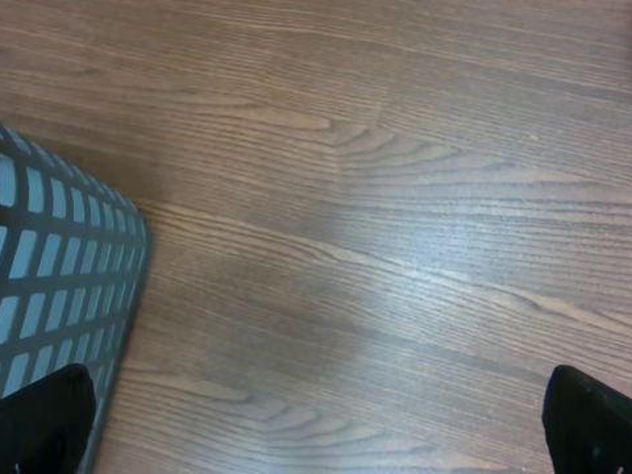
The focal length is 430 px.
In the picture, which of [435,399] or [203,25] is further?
[203,25]

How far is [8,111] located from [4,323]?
355 mm

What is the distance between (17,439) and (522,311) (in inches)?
16.60

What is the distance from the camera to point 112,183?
1.477 ft

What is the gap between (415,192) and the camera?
1.398 feet

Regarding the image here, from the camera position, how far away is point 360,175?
43.2cm

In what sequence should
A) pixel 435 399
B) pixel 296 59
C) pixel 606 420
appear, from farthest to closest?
1. pixel 296 59
2. pixel 435 399
3. pixel 606 420

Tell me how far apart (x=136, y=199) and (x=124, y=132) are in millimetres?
75

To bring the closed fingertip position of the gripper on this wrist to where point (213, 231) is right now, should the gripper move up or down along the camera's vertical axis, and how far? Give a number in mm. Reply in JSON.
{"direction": "up", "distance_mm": 40}

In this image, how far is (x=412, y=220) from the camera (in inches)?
16.68

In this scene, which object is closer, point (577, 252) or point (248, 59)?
point (577, 252)

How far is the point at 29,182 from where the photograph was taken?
221 millimetres

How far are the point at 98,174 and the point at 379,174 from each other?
0.973 feet

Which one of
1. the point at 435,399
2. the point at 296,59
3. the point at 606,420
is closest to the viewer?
the point at 606,420

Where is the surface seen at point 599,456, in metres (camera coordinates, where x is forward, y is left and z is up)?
(0.079, -0.053, -0.041)

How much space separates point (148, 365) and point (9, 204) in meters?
0.271

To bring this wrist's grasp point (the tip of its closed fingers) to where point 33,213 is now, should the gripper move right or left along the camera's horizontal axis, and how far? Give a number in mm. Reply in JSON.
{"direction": "left", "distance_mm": 148}

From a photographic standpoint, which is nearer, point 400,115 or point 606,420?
point 606,420

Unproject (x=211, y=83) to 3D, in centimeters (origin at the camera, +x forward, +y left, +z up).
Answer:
(45.2, 11.1, 16.2)

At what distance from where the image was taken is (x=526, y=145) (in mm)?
422

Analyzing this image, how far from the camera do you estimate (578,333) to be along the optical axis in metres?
0.403

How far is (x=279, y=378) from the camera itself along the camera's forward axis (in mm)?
421

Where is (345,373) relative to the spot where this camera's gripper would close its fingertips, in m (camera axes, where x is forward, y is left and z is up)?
(0.321, -0.030, -0.099)

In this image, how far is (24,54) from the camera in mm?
471

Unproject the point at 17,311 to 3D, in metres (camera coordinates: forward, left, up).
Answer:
(0.229, 0.162, -0.040)

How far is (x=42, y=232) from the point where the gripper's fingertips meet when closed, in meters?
0.208

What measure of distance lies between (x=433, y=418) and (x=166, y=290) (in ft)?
0.959
